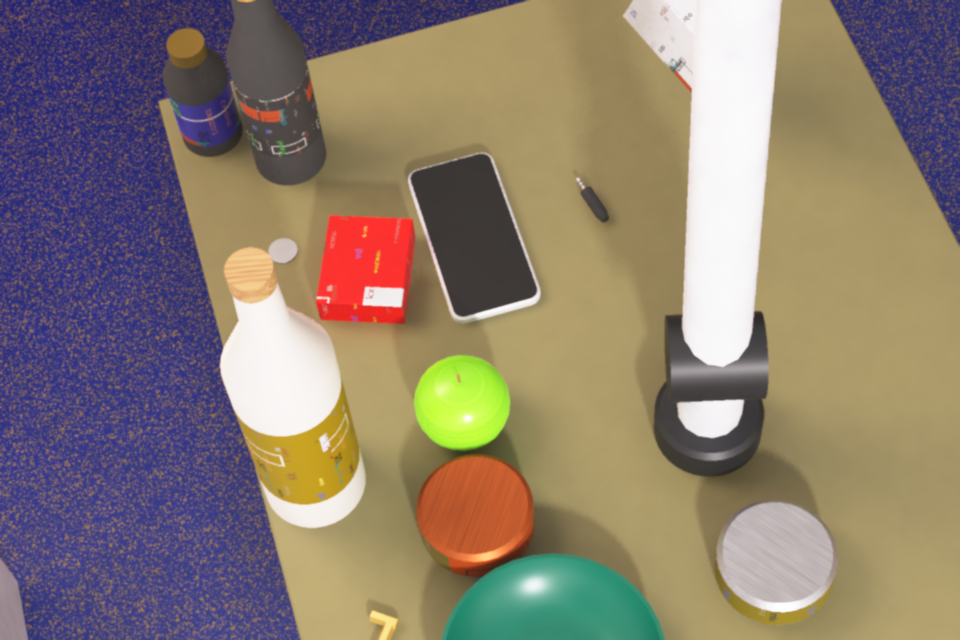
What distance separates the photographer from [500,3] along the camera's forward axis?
2.672m

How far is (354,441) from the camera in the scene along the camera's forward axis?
1307 millimetres

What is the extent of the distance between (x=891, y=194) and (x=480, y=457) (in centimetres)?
41.1

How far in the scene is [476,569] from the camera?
130.9 cm

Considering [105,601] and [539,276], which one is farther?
[105,601]

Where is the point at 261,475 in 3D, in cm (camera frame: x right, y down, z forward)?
(-15.6, 11.1, 130.7)

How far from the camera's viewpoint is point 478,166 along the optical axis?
4.916 ft

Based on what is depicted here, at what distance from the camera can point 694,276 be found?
118.8 centimetres

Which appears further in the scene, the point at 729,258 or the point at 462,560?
the point at 462,560

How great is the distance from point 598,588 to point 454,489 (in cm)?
12.6

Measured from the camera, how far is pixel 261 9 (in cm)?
134.5

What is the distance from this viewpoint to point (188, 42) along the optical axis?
1.440 metres

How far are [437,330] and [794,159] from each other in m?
0.328

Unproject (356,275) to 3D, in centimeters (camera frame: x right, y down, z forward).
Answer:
(-9.7, -3.5, 142.8)

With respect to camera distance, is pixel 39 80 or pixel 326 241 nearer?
pixel 326 241

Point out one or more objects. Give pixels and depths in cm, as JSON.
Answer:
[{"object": "can", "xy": [776, 562], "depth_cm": 127.9}]

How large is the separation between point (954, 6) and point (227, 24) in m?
1.053

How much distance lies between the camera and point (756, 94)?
105.2 centimetres
